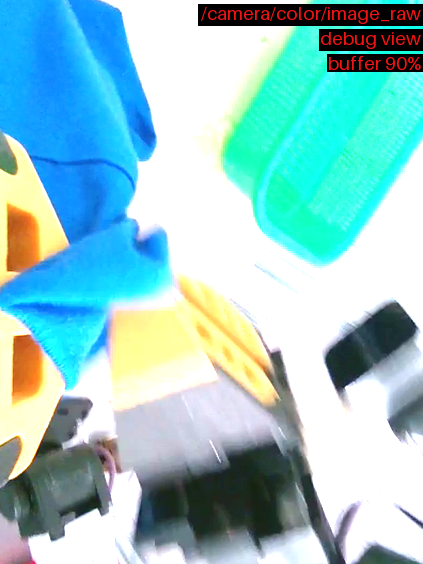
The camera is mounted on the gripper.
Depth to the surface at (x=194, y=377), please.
Estimated at 5.1 inches.
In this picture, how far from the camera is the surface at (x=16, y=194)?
2.5 inches or so.
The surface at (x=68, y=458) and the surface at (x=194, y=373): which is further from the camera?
Farther: the surface at (x=68, y=458)
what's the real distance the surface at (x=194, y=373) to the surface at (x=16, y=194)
3.2 inches
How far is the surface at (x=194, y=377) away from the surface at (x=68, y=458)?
Best guess: 12.9 inches.
